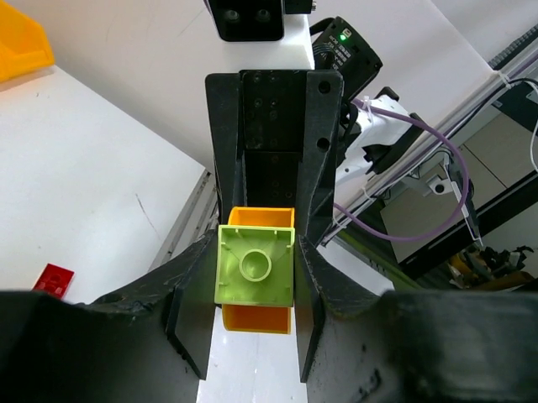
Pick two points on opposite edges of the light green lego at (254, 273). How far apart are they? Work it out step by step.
Physical span: about 3.2 cm
Edges: (253, 305), (256, 227)
Span in pixels = sqrt((256 - 253)^2 + (305 - 227)^2) = 78 px
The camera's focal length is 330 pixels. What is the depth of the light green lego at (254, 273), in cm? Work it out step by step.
Distance from the camera = focal length * physical span / span in pixels = 330 * 3.2 / 78 = 13.5 cm
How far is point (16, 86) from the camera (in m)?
0.579
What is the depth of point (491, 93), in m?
0.644
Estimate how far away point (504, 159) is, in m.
3.168
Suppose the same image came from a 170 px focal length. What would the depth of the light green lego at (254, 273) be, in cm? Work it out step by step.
Distance from the camera = focal length * physical span / span in pixels = 170 * 3.2 / 78 = 7.0 cm
